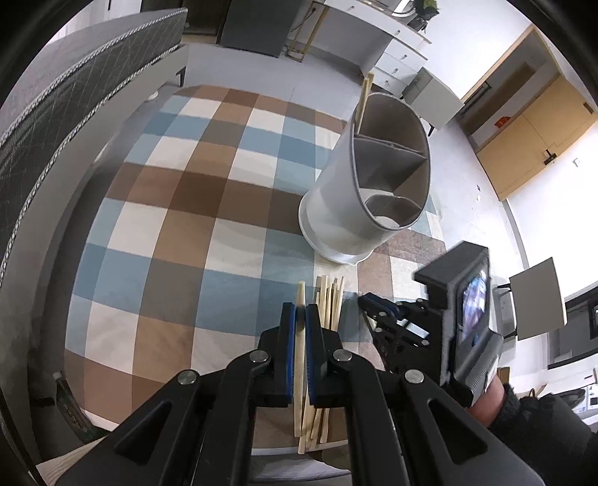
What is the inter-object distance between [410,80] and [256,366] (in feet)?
7.160

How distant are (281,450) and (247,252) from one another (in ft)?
0.759

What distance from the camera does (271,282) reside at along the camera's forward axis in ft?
0.844

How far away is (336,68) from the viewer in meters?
1.516

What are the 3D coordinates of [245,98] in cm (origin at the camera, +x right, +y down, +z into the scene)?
(-10.5, -31.4, 37.5)

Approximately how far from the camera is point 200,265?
23.6cm

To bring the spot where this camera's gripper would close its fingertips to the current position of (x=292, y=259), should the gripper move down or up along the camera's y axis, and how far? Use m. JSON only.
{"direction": "up", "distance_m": 0.030}

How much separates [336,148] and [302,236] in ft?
0.410

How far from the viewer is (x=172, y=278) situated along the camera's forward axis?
0.219 metres

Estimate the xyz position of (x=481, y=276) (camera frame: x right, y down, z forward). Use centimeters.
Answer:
(15.0, 1.8, 14.5)

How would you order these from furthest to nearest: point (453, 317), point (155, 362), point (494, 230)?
point (494, 230) > point (155, 362) > point (453, 317)

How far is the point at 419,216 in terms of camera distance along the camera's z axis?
0.712 feet

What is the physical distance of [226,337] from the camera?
217mm

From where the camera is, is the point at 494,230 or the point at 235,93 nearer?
the point at 235,93

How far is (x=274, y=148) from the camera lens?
0.341 m

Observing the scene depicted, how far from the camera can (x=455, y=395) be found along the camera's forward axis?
12.3 cm

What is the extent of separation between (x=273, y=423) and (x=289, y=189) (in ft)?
0.971

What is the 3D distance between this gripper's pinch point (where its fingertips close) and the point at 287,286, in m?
0.133

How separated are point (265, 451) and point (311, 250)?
0.812ft

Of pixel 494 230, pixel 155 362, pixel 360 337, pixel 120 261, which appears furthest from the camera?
pixel 494 230

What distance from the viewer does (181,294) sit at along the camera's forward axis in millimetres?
217

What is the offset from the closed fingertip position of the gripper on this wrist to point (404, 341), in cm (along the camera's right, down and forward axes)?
(9.8, 4.5, 5.6)

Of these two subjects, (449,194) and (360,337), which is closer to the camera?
(360,337)

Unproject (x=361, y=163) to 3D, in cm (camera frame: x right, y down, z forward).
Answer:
(6.3, -9.0, 20.9)

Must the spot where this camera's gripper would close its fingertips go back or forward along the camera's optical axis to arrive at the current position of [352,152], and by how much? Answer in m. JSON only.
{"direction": "forward", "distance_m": 0.042}

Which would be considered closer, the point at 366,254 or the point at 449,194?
the point at 366,254

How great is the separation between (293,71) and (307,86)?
219mm
